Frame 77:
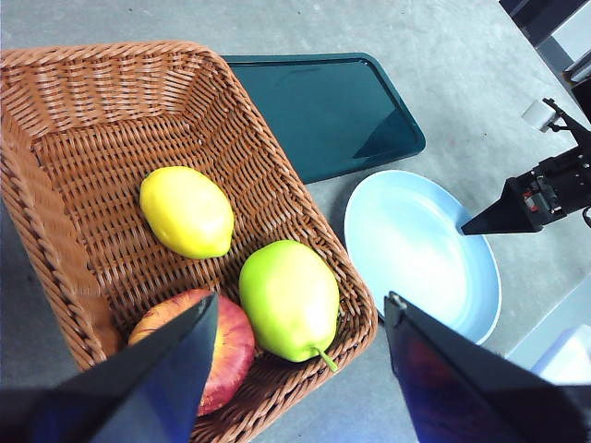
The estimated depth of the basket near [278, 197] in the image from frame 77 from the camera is 353 millimetres.
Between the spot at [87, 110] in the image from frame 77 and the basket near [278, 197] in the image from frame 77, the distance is 168 millimetres.
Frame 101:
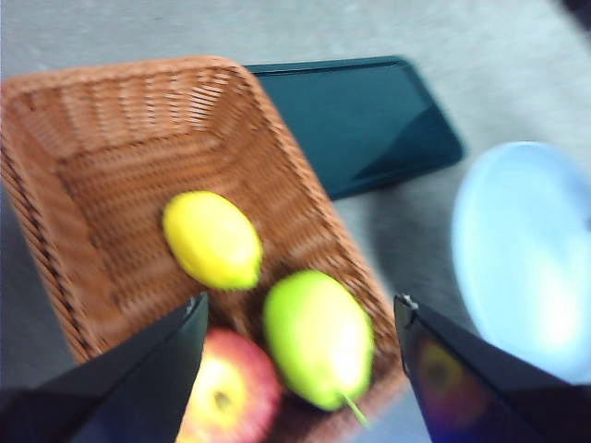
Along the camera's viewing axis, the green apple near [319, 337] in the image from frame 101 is 262 millimetres out.
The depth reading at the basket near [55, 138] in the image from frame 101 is 308 millimetres.
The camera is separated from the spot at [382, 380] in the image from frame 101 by 85 millimetres.
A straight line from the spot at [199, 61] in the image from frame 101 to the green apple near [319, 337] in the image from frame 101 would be 237 millimetres long.
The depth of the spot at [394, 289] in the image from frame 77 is 424 millimetres.
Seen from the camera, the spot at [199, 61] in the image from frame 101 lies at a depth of 341 millimetres.
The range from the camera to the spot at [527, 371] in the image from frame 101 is 69 millimetres.
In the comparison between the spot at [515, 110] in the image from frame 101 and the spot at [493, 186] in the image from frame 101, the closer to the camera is the spot at [493, 186] in the image from frame 101.
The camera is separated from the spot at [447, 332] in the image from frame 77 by 85 millimetres.
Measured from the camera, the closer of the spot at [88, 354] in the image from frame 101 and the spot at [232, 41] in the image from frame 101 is the spot at [88, 354] in the image from frame 101.
